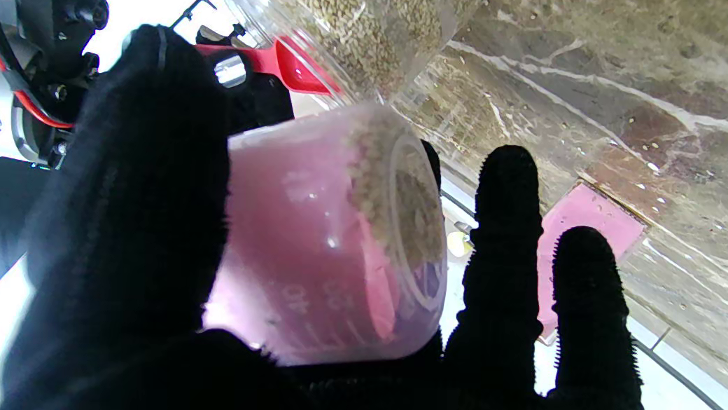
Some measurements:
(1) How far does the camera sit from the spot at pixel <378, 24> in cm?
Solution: Roughly 14.0 centimetres.
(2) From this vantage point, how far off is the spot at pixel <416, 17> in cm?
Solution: Somewhere near 14.3 centimetres.
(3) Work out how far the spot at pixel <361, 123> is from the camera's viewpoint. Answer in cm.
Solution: I'd say 8.5 centimetres.
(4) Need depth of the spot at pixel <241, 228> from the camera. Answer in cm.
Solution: Approximately 8.7 centimetres.
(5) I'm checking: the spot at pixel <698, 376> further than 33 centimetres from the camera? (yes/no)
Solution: Yes
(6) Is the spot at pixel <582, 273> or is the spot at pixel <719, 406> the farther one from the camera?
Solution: It would be the spot at pixel <719, 406>.
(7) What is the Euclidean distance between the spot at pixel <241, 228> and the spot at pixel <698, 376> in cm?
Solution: Close to 56.1 centimetres.
